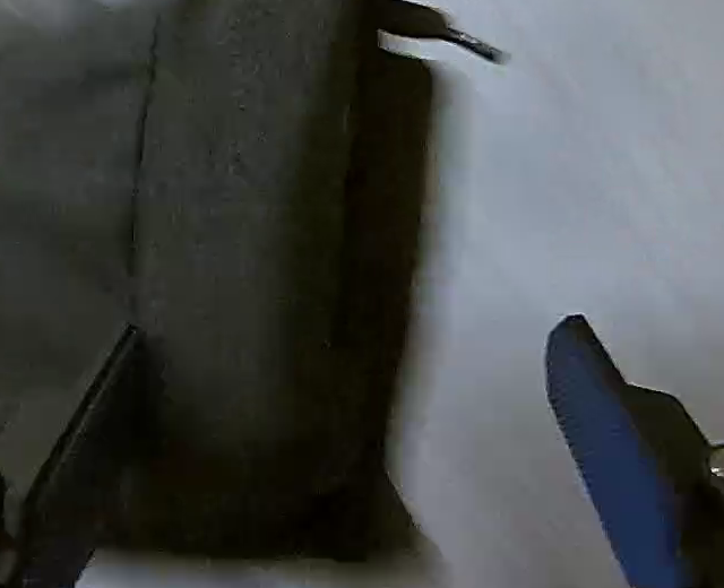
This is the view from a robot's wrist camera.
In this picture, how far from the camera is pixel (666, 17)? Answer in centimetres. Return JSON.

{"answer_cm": 61.7}

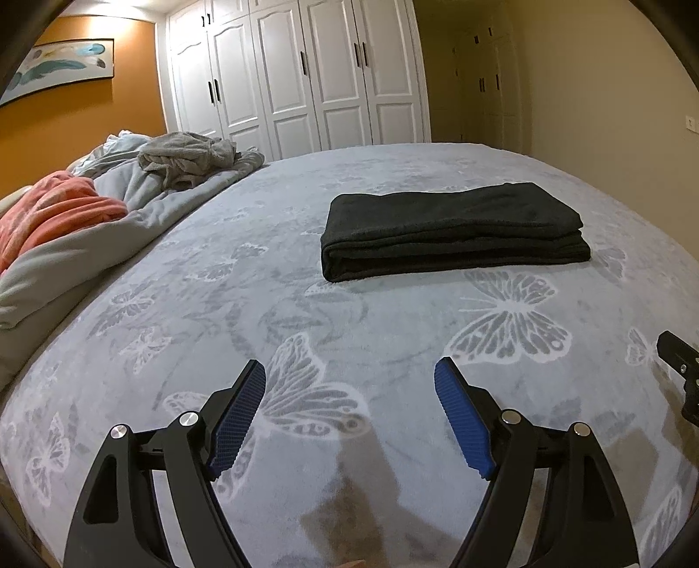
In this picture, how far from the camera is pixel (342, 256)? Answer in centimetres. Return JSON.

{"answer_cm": 24.4}

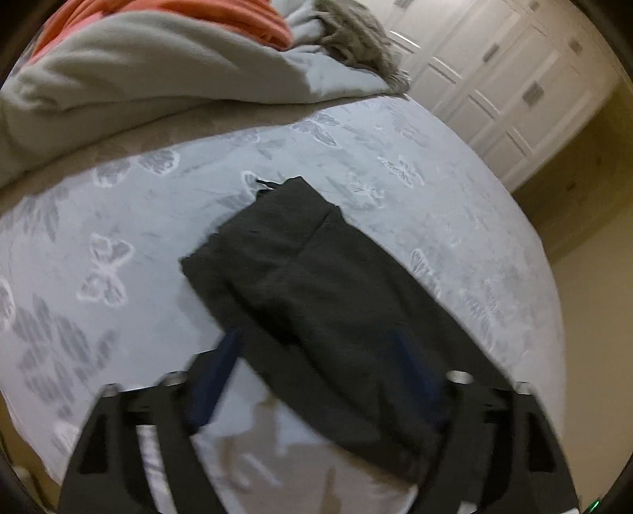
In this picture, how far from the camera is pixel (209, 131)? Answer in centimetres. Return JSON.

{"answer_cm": 27.2}

